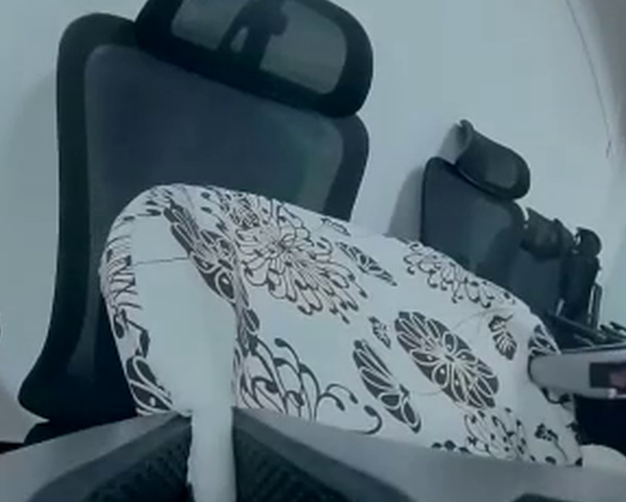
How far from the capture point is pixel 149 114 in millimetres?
315

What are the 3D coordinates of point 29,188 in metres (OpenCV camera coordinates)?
(-0.402, -0.095, 0.355)

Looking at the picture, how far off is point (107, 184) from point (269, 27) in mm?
313

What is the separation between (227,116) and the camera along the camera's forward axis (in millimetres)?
383

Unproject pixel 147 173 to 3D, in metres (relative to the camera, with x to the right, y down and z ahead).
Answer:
(-0.176, -0.087, 0.321)

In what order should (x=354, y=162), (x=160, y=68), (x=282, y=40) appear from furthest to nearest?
1. (x=354, y=162)
2. (x=282, y=40)
3. (x=160, y=68)

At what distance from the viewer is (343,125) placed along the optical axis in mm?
516

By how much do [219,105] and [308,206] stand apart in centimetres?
19.1

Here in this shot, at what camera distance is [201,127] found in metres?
0.361

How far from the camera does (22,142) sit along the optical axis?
13.39 inches

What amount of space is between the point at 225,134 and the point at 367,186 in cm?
29.2

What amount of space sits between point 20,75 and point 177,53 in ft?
0.851

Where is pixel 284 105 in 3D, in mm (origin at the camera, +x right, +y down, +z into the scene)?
(-32, -201, 441)

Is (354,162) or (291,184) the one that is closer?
(291,184)

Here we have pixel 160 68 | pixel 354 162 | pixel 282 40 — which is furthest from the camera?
pixel 354 162

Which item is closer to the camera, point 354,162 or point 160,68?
point 160,68

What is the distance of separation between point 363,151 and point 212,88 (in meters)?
0.272

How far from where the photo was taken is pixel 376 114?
58.8cm

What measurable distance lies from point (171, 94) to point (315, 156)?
0.225 m

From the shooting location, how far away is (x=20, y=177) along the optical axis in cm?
34.6

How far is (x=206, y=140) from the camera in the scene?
367 millimetres

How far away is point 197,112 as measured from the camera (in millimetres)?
355
